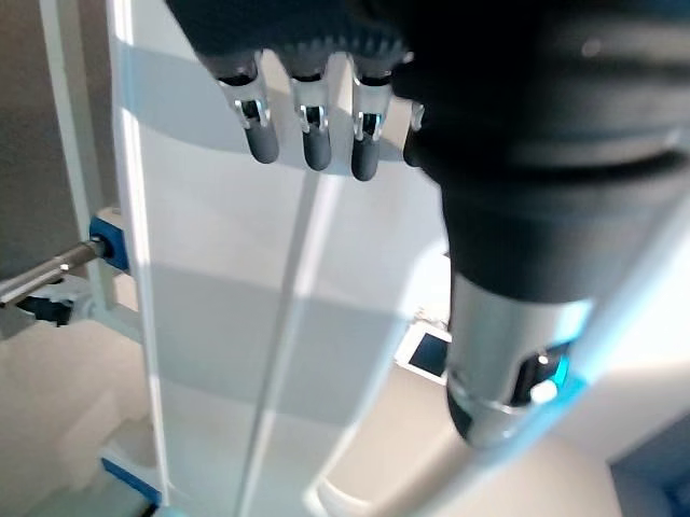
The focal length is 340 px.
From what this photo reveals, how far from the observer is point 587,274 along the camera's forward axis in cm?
6.0

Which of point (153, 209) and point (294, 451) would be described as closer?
point (153, 209)

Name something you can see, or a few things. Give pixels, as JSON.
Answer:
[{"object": "white bed panel", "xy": [248, 323]}]

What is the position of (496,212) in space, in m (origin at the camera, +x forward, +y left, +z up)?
(0.058, -0.024, 0.011)

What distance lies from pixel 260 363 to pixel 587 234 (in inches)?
10.19

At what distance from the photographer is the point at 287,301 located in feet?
0.78

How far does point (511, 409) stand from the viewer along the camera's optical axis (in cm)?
8.5

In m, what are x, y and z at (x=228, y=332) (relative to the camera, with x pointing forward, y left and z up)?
(0.273, 0.100, -0.044)

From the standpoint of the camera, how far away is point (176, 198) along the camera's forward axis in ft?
0.76

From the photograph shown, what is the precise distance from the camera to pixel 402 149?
16.6 cm

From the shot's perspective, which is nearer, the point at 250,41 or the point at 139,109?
the point at 250,41

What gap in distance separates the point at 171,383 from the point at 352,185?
278mm

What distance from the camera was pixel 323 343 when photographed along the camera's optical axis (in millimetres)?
243

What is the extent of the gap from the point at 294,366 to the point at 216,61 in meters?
0.21

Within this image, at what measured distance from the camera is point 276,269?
0.751ft

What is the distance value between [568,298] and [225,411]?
328 mm

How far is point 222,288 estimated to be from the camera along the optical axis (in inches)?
9.99

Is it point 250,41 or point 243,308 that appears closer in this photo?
point 250,41
